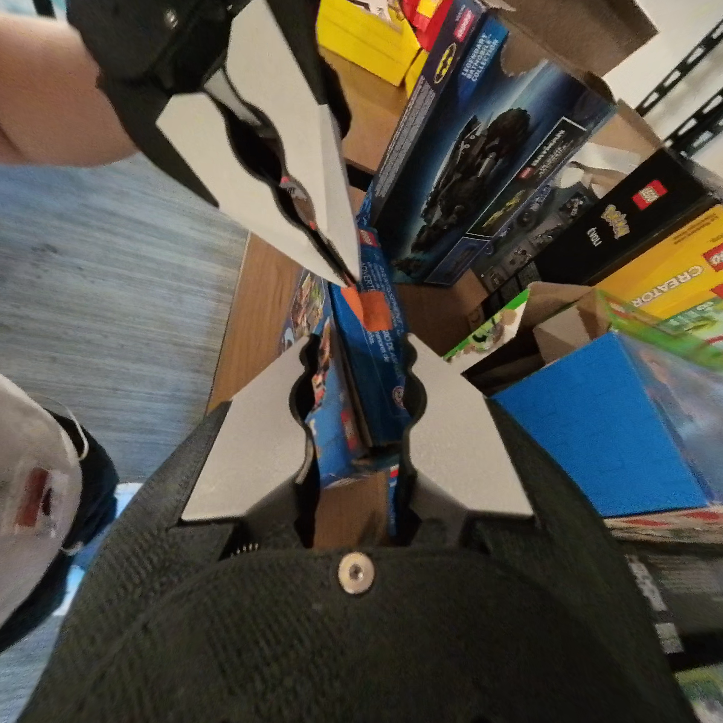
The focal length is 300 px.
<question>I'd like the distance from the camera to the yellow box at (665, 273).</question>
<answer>26.6 cm</answer>
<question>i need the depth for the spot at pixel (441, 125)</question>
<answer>26.4 cm</answer>
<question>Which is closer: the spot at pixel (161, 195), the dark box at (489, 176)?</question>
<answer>the dark box at (489, 176)</answer>
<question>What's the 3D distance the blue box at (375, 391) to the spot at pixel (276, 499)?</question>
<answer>7.1 cm</answer>
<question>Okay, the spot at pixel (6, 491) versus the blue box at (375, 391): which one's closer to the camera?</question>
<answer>the blue box at (375, 391)</answer>
